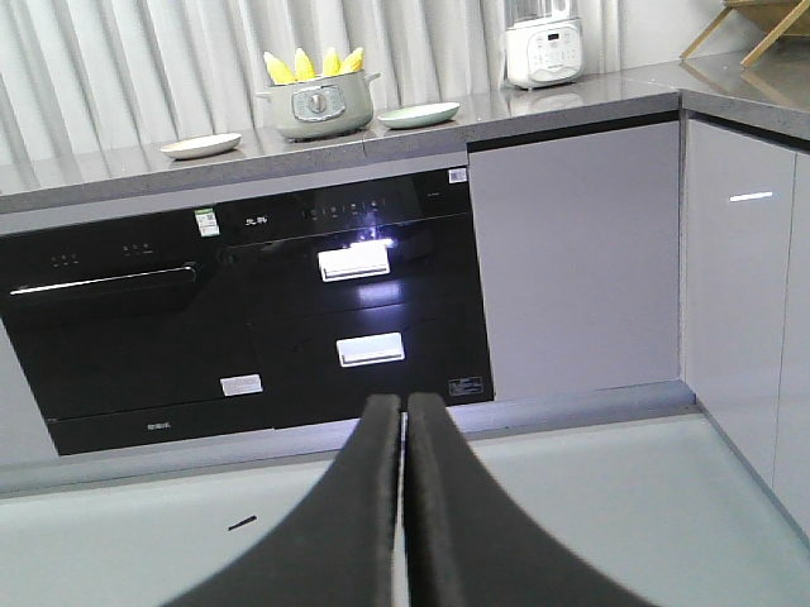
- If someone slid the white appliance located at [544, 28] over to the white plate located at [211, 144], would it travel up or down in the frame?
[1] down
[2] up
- 1
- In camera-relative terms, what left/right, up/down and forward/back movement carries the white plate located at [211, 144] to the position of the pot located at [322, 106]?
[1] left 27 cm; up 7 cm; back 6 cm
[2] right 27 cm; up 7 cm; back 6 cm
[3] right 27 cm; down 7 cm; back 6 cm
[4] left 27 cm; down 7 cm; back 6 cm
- 2
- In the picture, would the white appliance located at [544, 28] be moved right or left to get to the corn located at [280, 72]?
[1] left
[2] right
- 1
